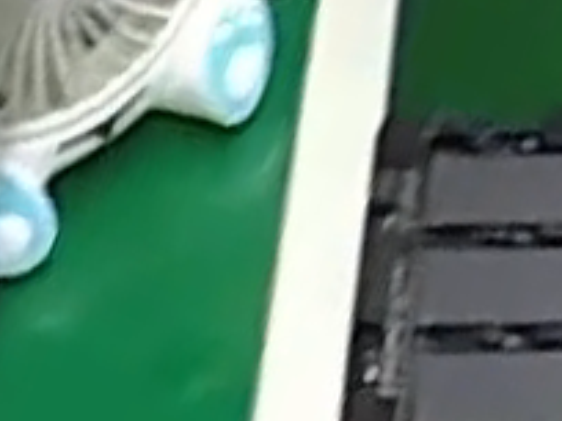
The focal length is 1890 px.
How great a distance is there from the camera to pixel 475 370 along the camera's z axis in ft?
2.704

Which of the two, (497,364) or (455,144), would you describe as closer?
(497,364)

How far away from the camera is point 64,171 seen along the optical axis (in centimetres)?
94.7

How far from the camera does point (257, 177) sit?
3.331 ft

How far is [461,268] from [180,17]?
0.614 feet

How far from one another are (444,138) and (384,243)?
3.32 inches

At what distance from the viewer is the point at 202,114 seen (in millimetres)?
963

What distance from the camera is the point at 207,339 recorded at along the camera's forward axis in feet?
3.330

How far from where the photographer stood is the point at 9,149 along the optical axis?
0.885 m

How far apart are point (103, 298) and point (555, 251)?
24.6cm

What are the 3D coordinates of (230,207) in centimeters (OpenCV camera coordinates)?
(-2.6, -0.1, 100.6)

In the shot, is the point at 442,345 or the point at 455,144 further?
the point at 455,144

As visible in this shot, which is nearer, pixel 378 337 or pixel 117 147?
pixel 378 337

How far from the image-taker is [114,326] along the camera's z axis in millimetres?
994

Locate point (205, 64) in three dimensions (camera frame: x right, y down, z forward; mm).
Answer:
(-37, -72, 946)

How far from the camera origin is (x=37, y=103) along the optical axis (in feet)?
3.024

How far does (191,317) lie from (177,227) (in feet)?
0.162

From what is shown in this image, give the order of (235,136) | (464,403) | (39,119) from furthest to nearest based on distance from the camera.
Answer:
1. (235,136)
2. (39,119)
3. (464,403)

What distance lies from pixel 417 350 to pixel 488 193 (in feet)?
0.350

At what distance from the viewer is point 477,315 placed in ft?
2.788

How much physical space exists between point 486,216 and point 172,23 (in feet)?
0.587

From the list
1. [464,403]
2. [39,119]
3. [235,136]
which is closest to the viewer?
[464,403]

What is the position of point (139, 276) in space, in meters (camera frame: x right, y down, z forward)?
(-0.072, 0.034, 0.993)
